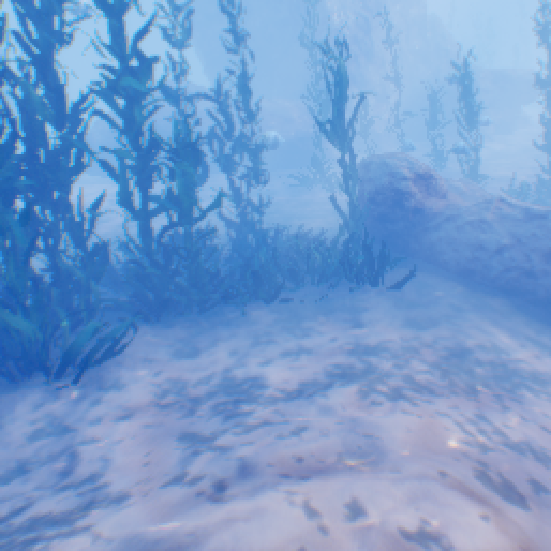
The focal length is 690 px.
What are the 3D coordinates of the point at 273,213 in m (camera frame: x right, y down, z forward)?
(0.04, -1.76, 18.09)

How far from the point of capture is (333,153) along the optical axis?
27.1m

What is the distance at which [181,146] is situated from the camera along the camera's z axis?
10.4 meters

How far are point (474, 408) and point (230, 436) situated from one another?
245cm

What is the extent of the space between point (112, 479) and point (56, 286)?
4.73 meters

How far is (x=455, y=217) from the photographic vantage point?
12520 millimetres

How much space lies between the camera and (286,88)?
30.6 m

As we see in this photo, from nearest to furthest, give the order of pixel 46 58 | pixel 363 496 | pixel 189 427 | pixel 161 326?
pixel 363 496 < pixel 189 427 < pixel 46 58 < pixel 161 326

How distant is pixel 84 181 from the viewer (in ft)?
92.5

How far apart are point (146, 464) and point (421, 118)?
91.4ft

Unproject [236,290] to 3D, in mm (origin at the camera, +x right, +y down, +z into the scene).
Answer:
(-532, 139, 11033)

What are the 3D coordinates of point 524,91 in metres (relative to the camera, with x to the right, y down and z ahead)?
(11.44, -8.50, 29.36)

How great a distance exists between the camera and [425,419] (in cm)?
630

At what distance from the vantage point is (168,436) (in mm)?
7050

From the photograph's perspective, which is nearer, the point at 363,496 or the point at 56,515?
the point at 363,496

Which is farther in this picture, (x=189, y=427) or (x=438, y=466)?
(x=189, y=427)

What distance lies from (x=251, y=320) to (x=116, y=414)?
9.60 ft

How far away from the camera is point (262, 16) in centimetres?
3005

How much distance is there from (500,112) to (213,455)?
2765 centimetres

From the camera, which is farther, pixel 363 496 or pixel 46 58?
pixel 46 58

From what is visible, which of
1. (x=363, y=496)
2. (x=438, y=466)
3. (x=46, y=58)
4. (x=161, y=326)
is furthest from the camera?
(x=161, y=326)

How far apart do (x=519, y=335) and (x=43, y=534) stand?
689cm

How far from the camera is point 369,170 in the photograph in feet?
44.1
